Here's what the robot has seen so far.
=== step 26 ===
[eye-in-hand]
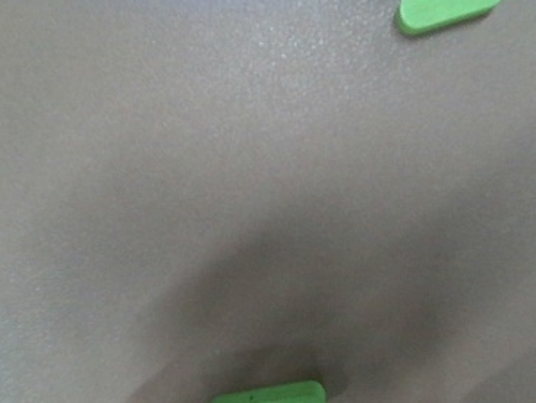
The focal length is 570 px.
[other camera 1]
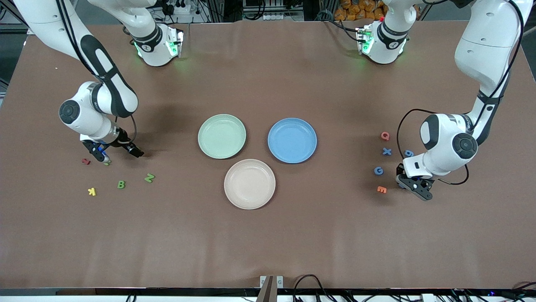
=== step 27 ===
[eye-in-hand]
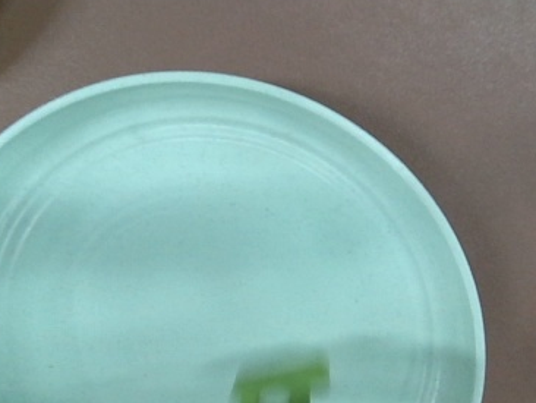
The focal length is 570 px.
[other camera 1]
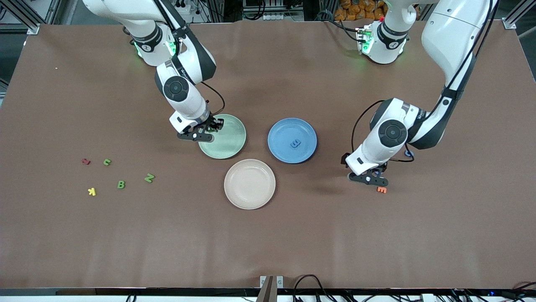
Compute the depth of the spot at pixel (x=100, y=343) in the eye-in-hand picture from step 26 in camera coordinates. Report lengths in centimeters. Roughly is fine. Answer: 15cm.
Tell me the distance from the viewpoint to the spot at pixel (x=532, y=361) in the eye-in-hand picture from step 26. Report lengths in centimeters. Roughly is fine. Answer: 14cm.
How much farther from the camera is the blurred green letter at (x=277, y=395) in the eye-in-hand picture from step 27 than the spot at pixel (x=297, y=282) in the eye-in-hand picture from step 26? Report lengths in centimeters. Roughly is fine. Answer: 7cm.
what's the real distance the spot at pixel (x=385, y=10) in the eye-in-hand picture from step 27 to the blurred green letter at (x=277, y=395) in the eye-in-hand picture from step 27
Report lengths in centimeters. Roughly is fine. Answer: 14cm.
